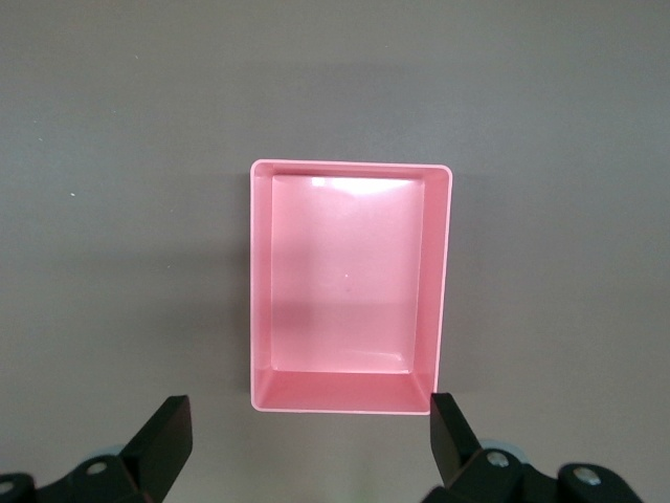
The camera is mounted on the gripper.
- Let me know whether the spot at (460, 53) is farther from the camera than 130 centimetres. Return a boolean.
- False
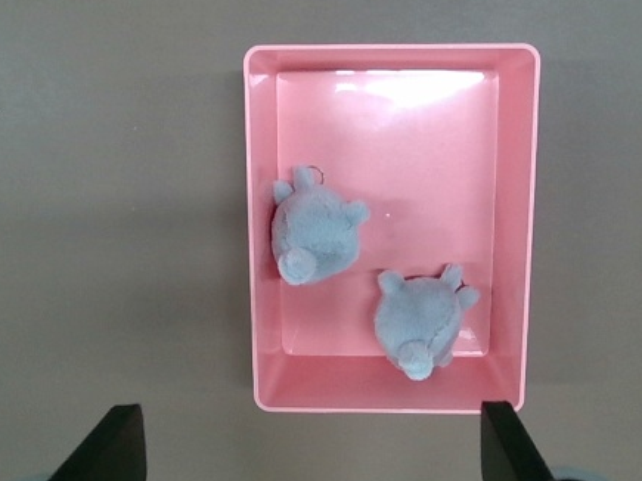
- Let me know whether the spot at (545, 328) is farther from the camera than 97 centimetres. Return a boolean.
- False
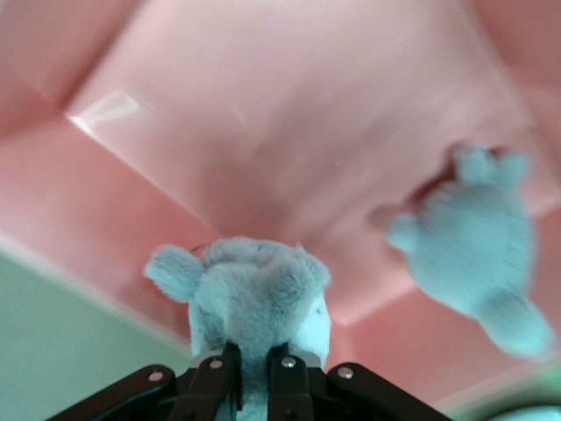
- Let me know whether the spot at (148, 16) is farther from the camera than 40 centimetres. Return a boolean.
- False
